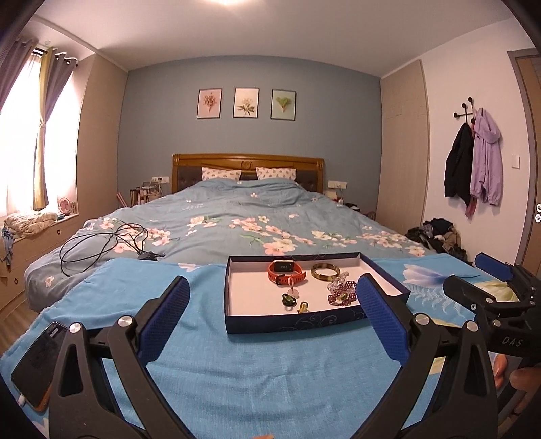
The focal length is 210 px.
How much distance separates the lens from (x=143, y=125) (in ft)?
7.061

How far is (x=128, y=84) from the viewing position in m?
1.959

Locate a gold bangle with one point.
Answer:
(325, 272)

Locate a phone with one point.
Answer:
[40,362]

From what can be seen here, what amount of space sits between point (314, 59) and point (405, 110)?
1.330 metres

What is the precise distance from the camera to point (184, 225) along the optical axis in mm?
926

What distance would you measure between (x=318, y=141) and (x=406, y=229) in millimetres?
1484

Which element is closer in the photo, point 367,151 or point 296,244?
point 296,244

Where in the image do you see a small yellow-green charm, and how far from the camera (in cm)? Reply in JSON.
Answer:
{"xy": [304, 307], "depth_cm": 28.5}

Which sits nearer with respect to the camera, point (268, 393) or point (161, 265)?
point (268, 393)

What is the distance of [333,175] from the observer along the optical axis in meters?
2.518

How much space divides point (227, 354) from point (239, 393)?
2.26 inches

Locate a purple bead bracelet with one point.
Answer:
(342, 297)

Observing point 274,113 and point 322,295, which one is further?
point 274,113

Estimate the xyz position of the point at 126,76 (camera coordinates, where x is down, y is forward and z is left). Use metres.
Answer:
(-2.020, 1.876, 2.087)

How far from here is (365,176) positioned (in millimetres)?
2553

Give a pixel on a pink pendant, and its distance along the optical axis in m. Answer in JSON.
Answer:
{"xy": [293, 290], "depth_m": 0.331}

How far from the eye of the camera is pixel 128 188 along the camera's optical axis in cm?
231.9

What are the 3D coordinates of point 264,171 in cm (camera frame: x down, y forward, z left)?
(-50.4, 223.0, 8.8)

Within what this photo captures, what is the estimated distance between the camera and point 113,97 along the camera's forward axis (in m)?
1.771

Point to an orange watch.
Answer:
(286, 272)

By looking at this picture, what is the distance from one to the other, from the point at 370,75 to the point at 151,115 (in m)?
3.058

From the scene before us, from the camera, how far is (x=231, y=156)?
2297mm
